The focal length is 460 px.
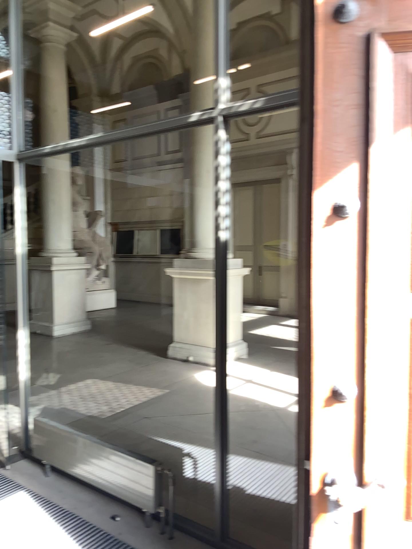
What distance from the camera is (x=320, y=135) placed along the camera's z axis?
127cm

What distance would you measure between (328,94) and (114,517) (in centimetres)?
261

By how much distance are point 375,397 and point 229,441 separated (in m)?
2.71

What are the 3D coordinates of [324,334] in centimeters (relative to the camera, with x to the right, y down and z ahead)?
(34, 19, 130)

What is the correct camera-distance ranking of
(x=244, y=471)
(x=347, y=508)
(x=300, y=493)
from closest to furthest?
(x=347, y=508) → (x=300, y=493) → (x=244, y=471)

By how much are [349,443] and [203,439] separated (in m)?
2.72

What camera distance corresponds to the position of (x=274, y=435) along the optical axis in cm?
393

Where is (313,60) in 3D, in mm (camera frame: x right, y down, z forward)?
(299, -576, 1260)

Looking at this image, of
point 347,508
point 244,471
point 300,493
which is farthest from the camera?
point 244,471

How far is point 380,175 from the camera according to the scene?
1.23 m

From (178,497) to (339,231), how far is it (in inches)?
94.2

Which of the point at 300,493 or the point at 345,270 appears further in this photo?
the point at 300,493

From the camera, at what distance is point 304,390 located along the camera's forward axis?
133 cm

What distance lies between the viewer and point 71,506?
2836 millimetres

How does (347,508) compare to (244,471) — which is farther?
(244,471)

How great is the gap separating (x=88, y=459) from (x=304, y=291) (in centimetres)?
217

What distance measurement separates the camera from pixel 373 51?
1.22 meters

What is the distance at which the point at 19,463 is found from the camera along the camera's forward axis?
134 inches

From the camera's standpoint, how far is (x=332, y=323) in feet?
4.22

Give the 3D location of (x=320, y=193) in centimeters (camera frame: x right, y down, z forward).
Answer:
(32, -21, 128)

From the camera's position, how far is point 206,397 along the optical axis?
482 cm

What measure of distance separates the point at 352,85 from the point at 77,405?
4.15 meters
